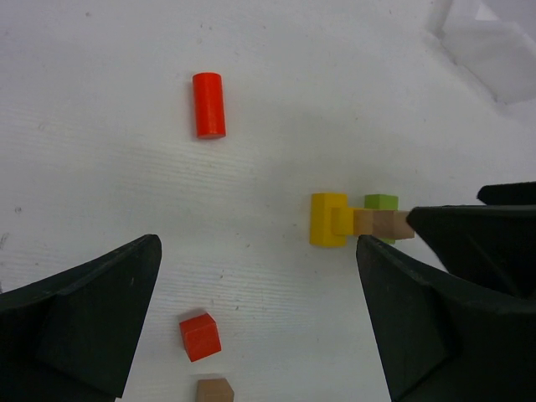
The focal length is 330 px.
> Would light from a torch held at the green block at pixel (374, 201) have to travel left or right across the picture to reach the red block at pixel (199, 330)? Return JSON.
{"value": "left"}
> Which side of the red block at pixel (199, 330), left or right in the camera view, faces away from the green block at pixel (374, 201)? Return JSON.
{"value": "left"}
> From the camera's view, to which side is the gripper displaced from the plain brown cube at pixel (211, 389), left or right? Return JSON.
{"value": "right"}
